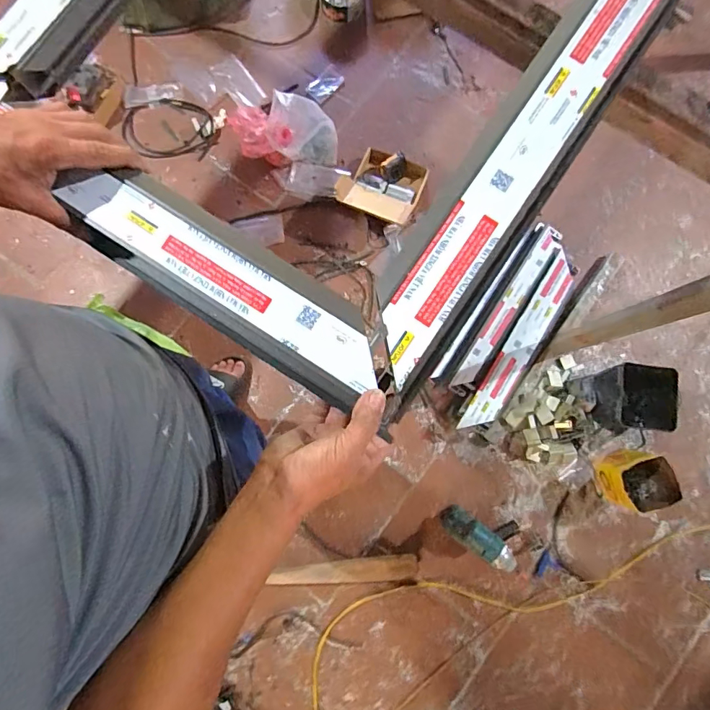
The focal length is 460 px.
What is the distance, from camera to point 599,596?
3.936ft

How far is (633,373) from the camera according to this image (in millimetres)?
1163

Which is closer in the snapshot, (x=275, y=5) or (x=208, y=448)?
(x=208, y=448)

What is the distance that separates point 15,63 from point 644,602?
5.222 ft

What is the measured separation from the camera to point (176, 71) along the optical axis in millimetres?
1428

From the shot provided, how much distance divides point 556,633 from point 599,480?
1.361ft

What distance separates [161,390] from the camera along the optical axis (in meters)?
0.363

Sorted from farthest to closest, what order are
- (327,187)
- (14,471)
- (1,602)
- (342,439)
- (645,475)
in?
(327,187), (645,475), (342,439), (14,471), (1,602)

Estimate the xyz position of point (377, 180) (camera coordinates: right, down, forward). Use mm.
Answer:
(64, -509, 1346)

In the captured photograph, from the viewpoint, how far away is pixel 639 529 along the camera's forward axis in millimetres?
1211

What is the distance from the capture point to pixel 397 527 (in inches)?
48.72

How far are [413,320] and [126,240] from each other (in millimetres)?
285

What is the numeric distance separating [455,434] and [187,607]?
101.3 centimetres

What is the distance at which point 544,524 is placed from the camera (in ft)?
3.990

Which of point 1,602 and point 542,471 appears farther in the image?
point 542,471

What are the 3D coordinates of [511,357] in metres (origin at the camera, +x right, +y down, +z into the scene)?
(0.415, 0.007, 1.222)

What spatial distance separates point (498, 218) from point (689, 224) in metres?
1.284

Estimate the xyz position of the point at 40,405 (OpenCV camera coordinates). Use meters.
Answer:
(-0.176, 0.029, 0.259)

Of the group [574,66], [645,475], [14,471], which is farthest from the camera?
[645,475]

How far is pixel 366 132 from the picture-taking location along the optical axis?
143.5 centimetres

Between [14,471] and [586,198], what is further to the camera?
[586,198]

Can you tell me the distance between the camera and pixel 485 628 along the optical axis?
1.198m

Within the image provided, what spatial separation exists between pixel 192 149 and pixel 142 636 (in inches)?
54.49
